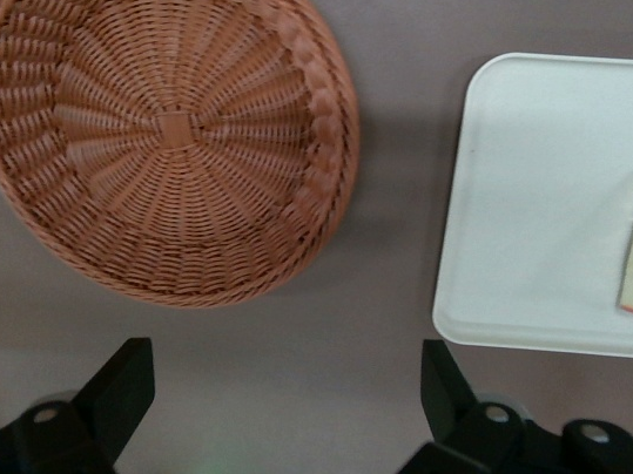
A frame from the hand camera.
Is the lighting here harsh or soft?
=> Soft, with gentle shadows
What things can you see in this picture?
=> A woven basket, a white tray, something pale on the tray, and black gripper fingers
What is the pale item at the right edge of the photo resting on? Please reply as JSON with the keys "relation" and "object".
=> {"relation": "on", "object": "white tray"}
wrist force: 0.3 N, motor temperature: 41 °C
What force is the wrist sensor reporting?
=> 0.3 N
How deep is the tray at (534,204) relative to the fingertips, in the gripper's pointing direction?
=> Roughly 23.0 cm ahead of the tips.
